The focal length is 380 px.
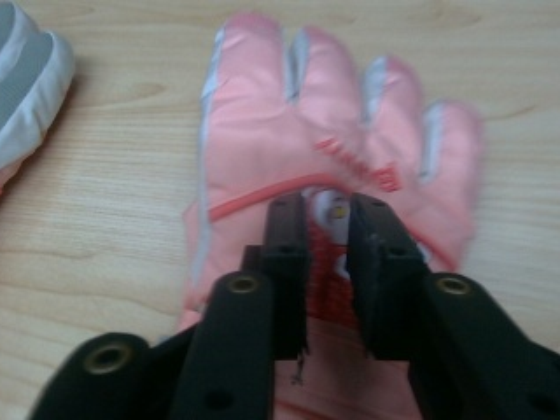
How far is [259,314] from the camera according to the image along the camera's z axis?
2.50 inches

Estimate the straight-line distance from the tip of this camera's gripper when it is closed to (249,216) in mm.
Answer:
21

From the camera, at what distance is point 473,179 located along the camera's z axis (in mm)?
133

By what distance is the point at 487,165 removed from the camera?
0.161 m

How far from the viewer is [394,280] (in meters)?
0.074

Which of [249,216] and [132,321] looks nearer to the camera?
[249,216]

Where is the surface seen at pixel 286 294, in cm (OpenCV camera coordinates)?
(0.1, 1.7, 7.6)

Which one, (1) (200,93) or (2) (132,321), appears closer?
(2) (132,321)

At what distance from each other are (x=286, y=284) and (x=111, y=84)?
0.592ft

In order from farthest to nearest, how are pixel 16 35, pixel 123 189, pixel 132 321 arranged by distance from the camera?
pixel 16 35 > pixel 123 189 > pixel 132 321

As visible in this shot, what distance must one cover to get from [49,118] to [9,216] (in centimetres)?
4.9

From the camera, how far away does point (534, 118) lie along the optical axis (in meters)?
0.170

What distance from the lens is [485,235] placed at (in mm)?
147

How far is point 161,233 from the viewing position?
0.162 metres

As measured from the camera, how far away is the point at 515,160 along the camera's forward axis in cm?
16.1

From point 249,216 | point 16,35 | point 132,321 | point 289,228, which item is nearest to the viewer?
point 289,228

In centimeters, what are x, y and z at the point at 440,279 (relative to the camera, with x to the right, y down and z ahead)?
(3.1, 1.3, 7.2)

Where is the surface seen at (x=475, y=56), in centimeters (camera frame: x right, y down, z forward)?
(9.9, -7.8, 19.0)

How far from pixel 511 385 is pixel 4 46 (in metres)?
0.244

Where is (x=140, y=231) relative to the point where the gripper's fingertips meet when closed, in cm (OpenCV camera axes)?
(-7.1, 0.3, 5.1)

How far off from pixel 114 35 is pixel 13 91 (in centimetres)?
7.3

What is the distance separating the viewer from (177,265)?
0.155 m

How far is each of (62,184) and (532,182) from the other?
209mm

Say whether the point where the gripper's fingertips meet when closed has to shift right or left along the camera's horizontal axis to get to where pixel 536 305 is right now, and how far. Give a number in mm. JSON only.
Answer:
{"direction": "right", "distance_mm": 81}

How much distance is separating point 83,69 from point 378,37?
0.541 feet

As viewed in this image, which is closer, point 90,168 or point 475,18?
point 90,168

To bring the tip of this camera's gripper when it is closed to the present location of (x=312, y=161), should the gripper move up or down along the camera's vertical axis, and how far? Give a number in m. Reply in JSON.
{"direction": "up", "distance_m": 0.021}
